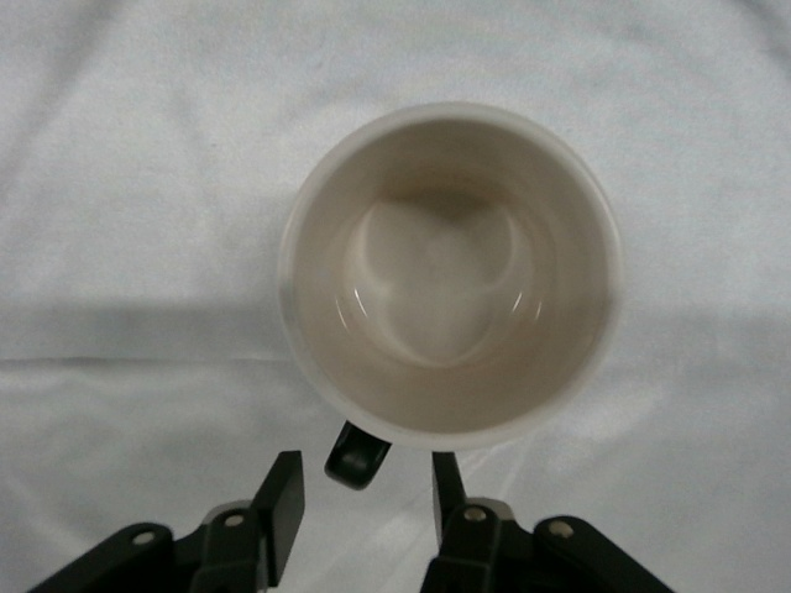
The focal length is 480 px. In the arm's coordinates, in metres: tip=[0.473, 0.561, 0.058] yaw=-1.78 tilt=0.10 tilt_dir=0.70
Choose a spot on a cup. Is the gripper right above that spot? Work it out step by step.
Cup: at (449, 268)
Spot straight below the gripper: (367, 472)
Offset right in the picture ≈ 0.030 m
Offset up in the picture ≈ 0.070 m
Picture right, in the arm's axes = (cos(yaw), sin(yaw)) = (cos(-1.78), sin(-1.78)) = (-0.208, -0.978)
Picture up, in the arm's axes = (-sin(yaw), cos(yaw)) = (0.978, -0.208)
Move = offset right × picture right + offset up × picture up = 0.030 × (-0.208, -0.978) + 0.070 × (0.978, -0.208) = (0.062, -0.044) m
Target = tip + move = (0.473, 0.561) + (0.062, -0.044) = (0.535, 0.517) m
Length of the move = √(0.062² + (-0.044)²) = 0.076 m
Lined up (within 0.02 m)? 0.076 ≥ 0.02, so no
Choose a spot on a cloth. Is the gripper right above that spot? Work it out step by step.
Cloth: at (166, 126)
Spot straight below the gripper: (367, 472)
Offset right in the picture ≈ -0.101 m
Offset up in the picture ≈ 0.137 m
Picture right, in the arm's axes = (cos(yaw), sin(yaw)) = (cos(-1.78), sin(-1.78)) = (-0.208, -0.978)
Picture up, in the arm's axes = (-sin(yaw), cos(yaw)) = (0.978, -0.208)
Move = offset right × picture right + offset up × picture up = -0.101 × (-0.208, -0.978) + 0.137 × (0.978, -0.208) = (0.155, 0.070) m
Target = tip + move = (0.473, 0.561) + (0.155, 0.070) = (0.628, 0.631) m
Length of the move = √(0.155² + 0.070²) = 0.170 m
Lined up (within 0.02 m)? 0.170 ≥ 0.02, so no
